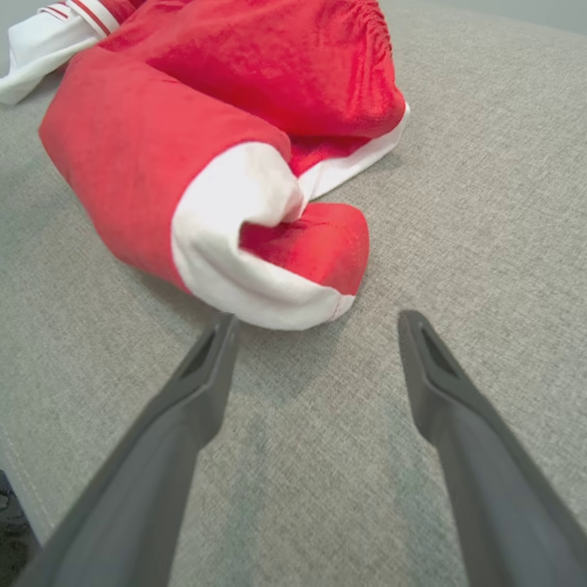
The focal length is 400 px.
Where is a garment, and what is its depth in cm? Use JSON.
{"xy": [228, 107], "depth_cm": 14.5}
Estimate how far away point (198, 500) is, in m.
0.130
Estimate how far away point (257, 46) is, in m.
0.172
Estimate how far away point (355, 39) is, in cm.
17.2
